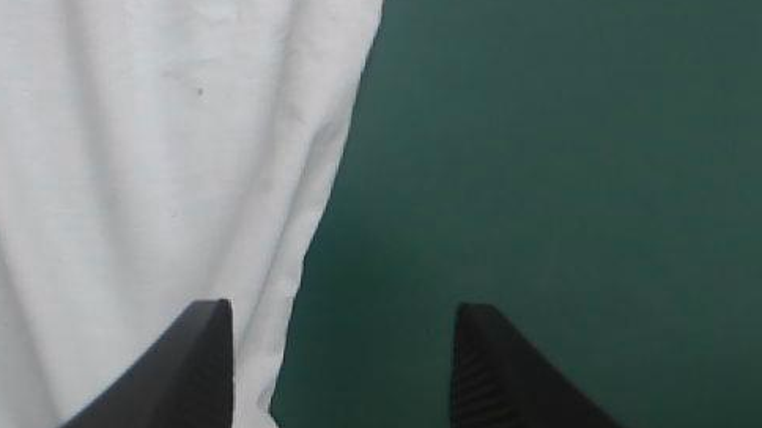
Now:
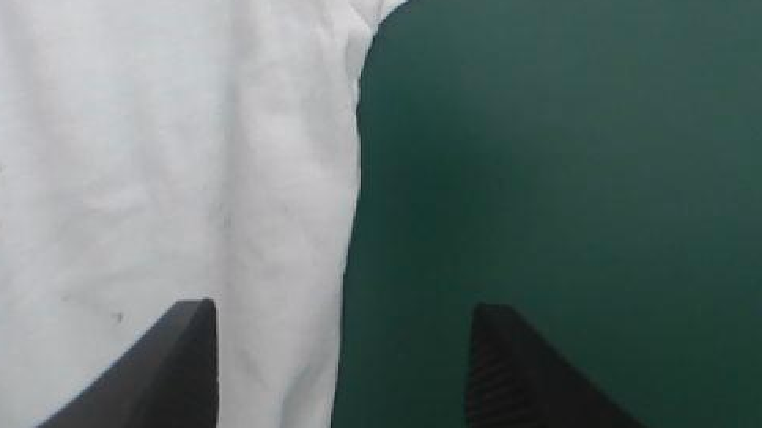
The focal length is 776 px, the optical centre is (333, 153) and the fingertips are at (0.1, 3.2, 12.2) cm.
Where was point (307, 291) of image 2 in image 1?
[339, 73]
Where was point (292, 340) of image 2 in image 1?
[323, 102]
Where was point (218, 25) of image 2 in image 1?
out of view
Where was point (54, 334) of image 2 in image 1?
[153, 96]
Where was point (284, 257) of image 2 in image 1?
[328, 47]
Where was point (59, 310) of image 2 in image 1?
[159, 82]
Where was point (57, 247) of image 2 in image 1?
[167, 39]
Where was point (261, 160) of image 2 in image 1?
out of view
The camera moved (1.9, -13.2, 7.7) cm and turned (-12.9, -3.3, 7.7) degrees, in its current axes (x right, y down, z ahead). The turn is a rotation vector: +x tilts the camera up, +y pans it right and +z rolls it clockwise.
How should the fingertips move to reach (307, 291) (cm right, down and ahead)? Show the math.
Same point in image 1: (339, 73)
Lens distortion: small
Corrected for the turn = (339, 73) rotated by (12.9, 3.3, -7.7) degrees = (362, -114)
Shift in y = -114 - 291 = -405 px
Pixels from centre = -114 - 153 = -267 px
Depth = (focal length × move down - pixels from centre × move ahead) / shift = (776 × (-13.2) - (-267) × 7.7) / (-405) = (-10243.2 - (-2055.9)) / (-405) = -8187.3 / (-405) = 20.2 cm
Right of the camera = (x - centre x) × depth / focal length = (307 - 333) × 20.2 / 776 = -0.7 cm
Down from the camera = (y - centre y) × depth / focal length = (291 - 153) × 20.2 / 776 = 3.6 cm
Offset = (right, down, depth) - fingertips = (-0.7, 3.6, 20.2) - (0.1, 3.2, 12.2) = (-0.8, 0.4, 8.0) cm
Is that point where the fingertips would close? no
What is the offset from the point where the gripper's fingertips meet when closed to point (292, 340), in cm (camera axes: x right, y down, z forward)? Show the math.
Same point in image 1: (323, 102)
Lens distortion: small
Corrected for the turn = (323, 102) rotated by (12.9, 3.3, -7.7) degrees = (349, -80)
Shift in y = -80 - 340 = -420 px
Pixels from centre = -80 - 153 = -233 px
Depth = (focal length × move down - pixels from centre × move ahead) / shift = (776 × (-13.2) - (-233) × 7.7) / (-420) = (-10243.2 - (-1794.1)) / (-420) = -8449.1 / (-420) = 20.1 cm
Right of the camera = (x - centre x) × depth / focal length = (292 - 333) × 20.1 / 776 = -1.1 cm
Down from the camera = (y - centre y) × depth / focal length = (340 - 153) × 20.1 / 776 = 4.8 cm
Offset = (right, down, depth) - fingertips = (-1.1, 4.8, 20.1) - (0.1, 3.2, 12.2) = (-1.2, 1.6, 7.9) cm
Is that point where the fingertips would close? no
